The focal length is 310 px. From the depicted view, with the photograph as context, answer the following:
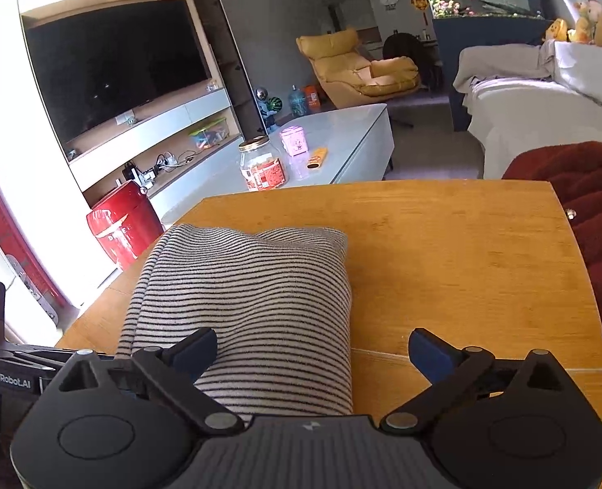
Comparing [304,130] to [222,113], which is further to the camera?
[222,113]

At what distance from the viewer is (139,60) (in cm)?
188.2

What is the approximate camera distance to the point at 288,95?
153.24 inches

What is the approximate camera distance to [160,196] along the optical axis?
2127 mm

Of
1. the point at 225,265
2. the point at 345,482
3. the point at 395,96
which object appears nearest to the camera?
the point at 345,482

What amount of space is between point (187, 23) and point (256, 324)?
311.4 cm

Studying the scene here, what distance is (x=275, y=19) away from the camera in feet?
11.33

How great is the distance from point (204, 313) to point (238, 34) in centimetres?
376.0

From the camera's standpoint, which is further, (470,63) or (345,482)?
(470,63)

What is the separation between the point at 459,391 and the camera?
0.06 metres

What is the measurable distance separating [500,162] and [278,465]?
0.96 meters

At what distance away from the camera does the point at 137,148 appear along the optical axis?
2.00 meters

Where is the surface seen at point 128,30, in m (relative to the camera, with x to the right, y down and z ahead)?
(-1.393, -1.729, 1.708)

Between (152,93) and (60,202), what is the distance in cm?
117.4

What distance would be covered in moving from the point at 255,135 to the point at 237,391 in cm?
330.4

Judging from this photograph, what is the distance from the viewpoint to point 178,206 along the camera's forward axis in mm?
1021

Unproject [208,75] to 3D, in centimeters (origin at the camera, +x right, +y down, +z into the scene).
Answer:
(-88.8, -161.3, 251.9)

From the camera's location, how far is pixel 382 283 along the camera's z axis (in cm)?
25.0

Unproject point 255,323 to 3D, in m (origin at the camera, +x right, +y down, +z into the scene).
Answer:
(-0.021, 0.036, 0.138)

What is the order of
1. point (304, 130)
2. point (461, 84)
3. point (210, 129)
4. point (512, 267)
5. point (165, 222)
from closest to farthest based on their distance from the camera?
point (512, 267) < point (165, 222) < point (304, 130) < point (461, 84) < point (210, 129)

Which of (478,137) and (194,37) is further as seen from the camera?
(194,37)

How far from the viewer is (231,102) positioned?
9.071ft

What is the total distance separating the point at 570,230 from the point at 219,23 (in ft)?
11.26
